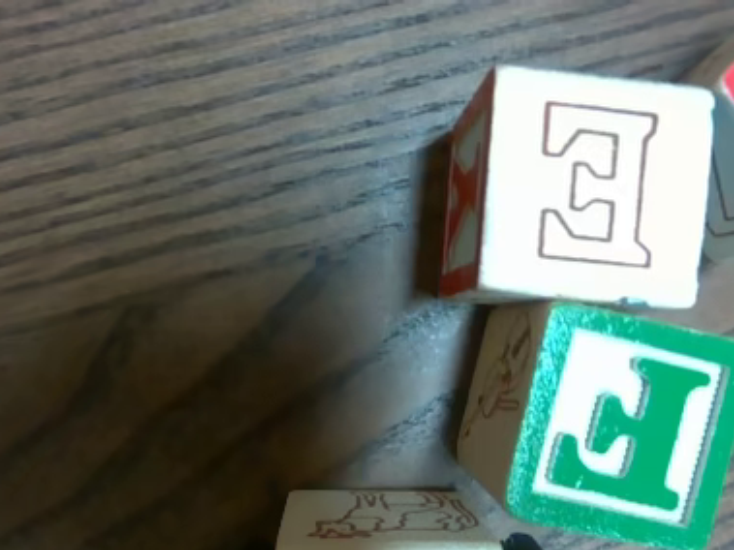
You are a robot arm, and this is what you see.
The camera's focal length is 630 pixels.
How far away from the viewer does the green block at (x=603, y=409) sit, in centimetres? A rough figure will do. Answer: Roughly 8 centimetres from the viewpoint.
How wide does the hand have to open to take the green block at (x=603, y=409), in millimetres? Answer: 39 millimetres or so.
